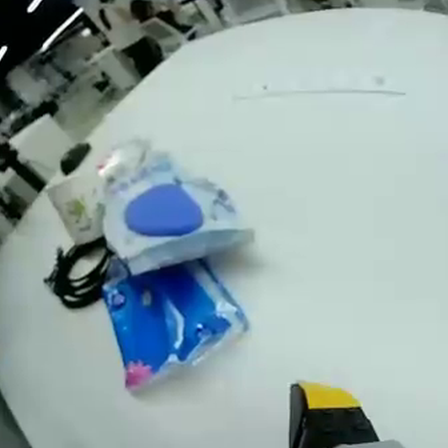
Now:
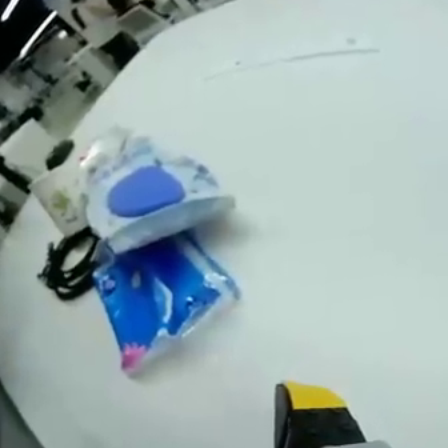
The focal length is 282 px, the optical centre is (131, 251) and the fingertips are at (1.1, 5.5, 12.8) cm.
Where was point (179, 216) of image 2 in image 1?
[199, 244]
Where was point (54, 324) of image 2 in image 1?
[56, 330]
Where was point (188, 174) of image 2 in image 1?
[208, 197]
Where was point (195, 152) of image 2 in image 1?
[215, 172]
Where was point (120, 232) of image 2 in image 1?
[141, 254]
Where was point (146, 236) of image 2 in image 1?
[165, 260]
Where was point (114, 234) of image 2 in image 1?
[134, 255]
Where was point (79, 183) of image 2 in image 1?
[96, 192]
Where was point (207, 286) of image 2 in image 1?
[218, 315]
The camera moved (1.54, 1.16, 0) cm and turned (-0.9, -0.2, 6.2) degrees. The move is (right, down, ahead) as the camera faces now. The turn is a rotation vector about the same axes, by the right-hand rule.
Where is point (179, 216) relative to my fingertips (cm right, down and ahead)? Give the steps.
In image 1: (199, 244)
Lens distortion: small
Without the rotation = (199, 244) rotated by (0.9, 0.2, -6.2) degrees = (199, 232)
Disparity in x = 199 - 179 = 20 px
Pixels from centre = 199 - 131 = 68 px
Depth = (focal length × move right - pixels from centre × move ahead) / disparity = (282 × 1.54 - 68 × 0) / 20 = (434.28 - 0) / 20 = 434.28 / 20 = 21.7 cm
Right of the camera = (x - centre x) × depth / focal length = (179 - 131) × 21.7 / 282 = 3.7 cm
Down from the camera = (y - centre y) × depth / focal length = (216 - 251) × 21.7 / 282 = -2.7 cm
From the fingertips = (right, down, depth) - fingertips = (3.7, -2.7, 21.7) - (1.1, 5.5, 12.8) = (2.6, -8.2, 8.9) cm
Would the fingertips close on that exact spot? no
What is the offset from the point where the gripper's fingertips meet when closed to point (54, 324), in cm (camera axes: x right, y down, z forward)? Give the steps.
In image 1: (56, 330)
Lens distortion: too large to triangulate
Depth by eye ≈ 33.1 cm
Right of the camera ≈ -9.6 cm
Down from the camera ≈ 9.1 cm
From the fingertips = (right, down, depth) - fingertips = (-9.6, 9.1, 33.1) - (1.1, 5.5, 12.8) = (-10.7, 3.6, 20.3) cm
Would the fingertips close on that exact spot? no
